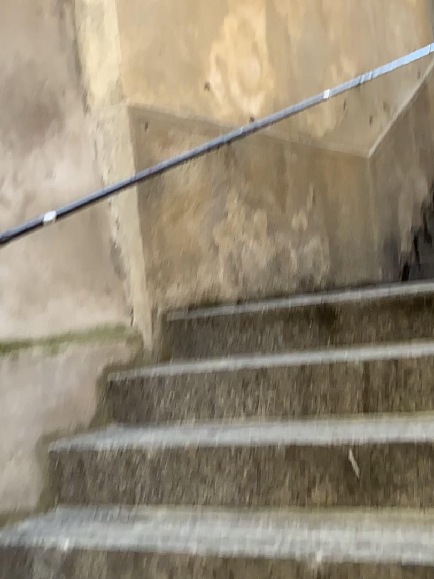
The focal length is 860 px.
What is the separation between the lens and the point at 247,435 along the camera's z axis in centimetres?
213

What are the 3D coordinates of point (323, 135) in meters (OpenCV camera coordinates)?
(0.55, -0.79, 4.36)

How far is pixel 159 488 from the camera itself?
2.21 m

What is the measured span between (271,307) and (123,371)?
52cm

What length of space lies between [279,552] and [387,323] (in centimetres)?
98

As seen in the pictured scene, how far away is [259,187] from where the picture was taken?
365 cm

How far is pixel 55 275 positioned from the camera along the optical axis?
2.62m

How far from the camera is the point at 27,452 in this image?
92.0 inches

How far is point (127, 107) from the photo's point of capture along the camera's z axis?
2.97m

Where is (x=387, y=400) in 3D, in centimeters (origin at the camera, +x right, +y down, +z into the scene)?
(44, 28, 226)

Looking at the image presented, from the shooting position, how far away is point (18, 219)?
2.53 metres

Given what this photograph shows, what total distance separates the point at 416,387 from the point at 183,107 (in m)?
1.54

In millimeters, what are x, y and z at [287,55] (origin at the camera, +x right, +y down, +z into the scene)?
(354, -1167, 4224)

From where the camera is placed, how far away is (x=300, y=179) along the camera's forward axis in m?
4.02

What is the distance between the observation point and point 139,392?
2.58 meters
